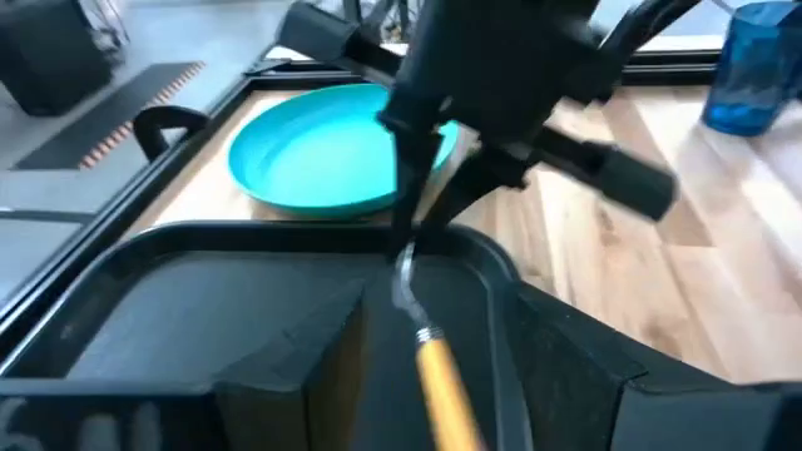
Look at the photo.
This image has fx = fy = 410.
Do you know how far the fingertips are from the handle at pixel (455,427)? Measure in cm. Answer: roughly 3.7 centimetres
